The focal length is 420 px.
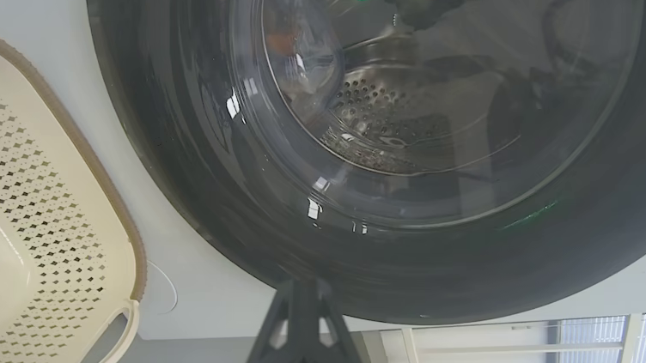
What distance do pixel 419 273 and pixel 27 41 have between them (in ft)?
1.357

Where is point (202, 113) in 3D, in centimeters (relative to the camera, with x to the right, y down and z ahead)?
(-10.0, -5.6, 35.1)

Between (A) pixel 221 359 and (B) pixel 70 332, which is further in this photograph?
(A) pixel 221 359

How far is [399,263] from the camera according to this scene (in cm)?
38.7

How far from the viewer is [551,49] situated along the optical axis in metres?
0.315

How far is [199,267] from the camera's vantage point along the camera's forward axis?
1.587 feet

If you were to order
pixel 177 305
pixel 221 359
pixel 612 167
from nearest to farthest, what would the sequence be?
pixel 612 167
pixel 177 305
pixel 221 359

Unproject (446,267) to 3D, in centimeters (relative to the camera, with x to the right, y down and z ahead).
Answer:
(11.2, 7.8, 38.1)

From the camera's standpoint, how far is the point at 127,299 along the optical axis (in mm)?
430

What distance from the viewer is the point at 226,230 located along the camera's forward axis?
1.263 ft

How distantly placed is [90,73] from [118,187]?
0.122 m

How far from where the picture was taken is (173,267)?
1.610 feet

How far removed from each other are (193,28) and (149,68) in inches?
1.84

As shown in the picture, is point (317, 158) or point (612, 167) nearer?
point (612, 167)

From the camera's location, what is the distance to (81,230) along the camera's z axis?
0.452 metres

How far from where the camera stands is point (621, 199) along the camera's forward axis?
320mm

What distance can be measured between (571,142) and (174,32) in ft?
1.027

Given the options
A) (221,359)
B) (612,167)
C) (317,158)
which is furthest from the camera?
(221,359)

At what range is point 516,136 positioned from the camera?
0.346 metres

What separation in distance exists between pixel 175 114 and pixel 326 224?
162 millimetres

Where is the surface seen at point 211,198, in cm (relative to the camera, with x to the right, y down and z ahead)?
(-9.8, 1.5, 36.9)

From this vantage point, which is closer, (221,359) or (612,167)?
(612,167)

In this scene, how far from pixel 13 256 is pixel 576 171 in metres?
0.569
